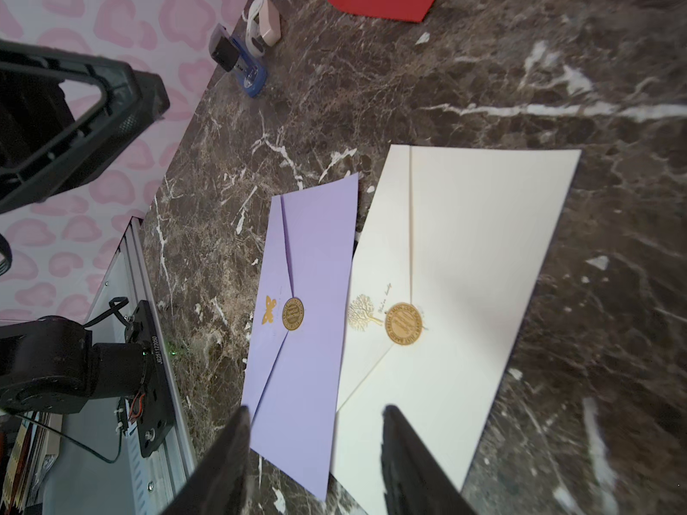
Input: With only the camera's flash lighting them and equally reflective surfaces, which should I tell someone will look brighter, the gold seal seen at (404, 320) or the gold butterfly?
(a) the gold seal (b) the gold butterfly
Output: (a)
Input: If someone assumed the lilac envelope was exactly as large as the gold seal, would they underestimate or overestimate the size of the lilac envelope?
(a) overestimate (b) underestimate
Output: (b)
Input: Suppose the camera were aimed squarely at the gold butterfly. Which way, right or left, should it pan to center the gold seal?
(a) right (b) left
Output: (a)
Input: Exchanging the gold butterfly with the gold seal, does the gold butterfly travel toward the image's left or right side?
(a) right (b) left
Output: (a)
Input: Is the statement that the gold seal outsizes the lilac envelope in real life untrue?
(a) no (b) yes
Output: (b)
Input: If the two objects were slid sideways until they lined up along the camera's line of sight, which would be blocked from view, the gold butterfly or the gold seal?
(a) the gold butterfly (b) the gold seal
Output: (a)
